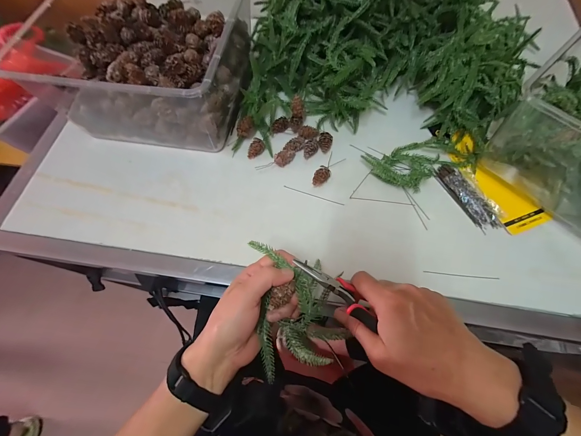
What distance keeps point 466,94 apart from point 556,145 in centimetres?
13.5

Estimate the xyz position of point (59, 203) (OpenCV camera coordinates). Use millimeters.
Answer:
(-369, -23, 416)

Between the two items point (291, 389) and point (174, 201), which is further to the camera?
point (174, 201)

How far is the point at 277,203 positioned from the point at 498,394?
0.322 m

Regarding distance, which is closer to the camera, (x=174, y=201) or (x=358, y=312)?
(x=358, y=312)

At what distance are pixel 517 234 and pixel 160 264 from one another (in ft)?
1.700

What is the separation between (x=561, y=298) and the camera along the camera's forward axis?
0.351 metres

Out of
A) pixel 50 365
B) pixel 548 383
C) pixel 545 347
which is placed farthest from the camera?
pixel 50 365

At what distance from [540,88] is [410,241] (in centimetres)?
36.2

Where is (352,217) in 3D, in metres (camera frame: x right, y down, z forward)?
(0.095, 0.000, 0.402)

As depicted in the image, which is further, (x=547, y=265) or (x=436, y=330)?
(x=547, y=265)

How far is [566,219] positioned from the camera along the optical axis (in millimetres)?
378

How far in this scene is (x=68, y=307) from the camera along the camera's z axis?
3.339 ft

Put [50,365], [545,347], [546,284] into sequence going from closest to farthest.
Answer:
[546,284], [545,347], [50,365]

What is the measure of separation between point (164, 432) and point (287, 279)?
18.1cm

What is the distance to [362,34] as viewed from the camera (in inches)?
16.90

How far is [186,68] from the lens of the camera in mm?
397

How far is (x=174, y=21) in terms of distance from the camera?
44.5cm

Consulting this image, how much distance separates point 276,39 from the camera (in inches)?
17.72

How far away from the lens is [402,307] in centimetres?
22.4

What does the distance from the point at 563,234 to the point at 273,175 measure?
0.440m

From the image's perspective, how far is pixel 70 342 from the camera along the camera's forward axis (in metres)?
1.003

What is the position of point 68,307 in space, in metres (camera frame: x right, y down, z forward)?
(-0.866, 0.350, 1.017)
